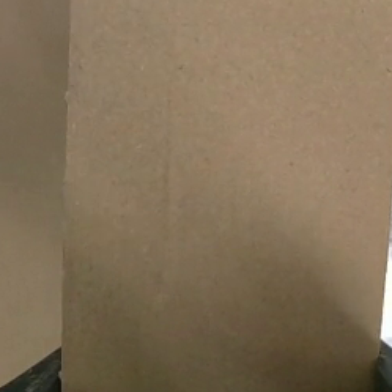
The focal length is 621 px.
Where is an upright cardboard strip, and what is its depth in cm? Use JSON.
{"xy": [228, 120], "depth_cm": 10.6}
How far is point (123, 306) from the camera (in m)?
0.109
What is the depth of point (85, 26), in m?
0.102
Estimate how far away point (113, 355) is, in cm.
10.9
